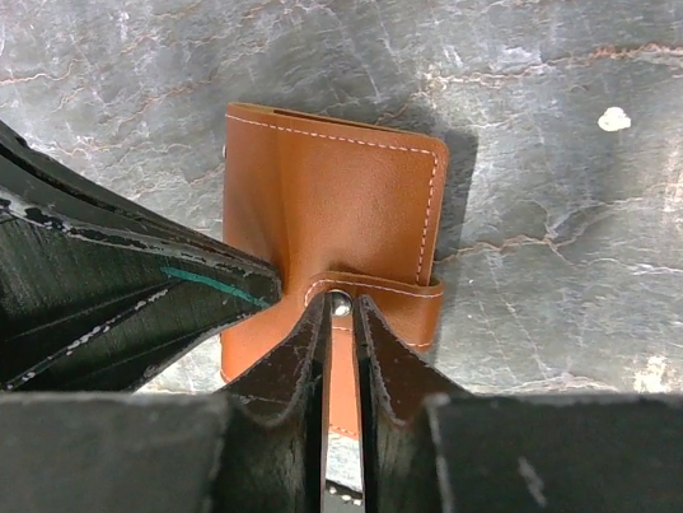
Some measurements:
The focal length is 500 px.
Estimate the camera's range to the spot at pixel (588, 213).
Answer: 135 mm
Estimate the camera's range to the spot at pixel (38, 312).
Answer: 124 mm
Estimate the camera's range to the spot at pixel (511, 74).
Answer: 133 mm
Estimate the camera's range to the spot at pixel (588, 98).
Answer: 127 mm
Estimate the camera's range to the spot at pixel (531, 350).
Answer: 154 mm
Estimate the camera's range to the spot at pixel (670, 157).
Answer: 122 mm
